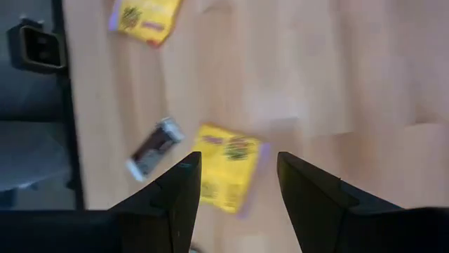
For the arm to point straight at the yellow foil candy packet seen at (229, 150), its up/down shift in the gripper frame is 5 centimetres down.
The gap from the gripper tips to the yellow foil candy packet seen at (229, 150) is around 12 centimetres.
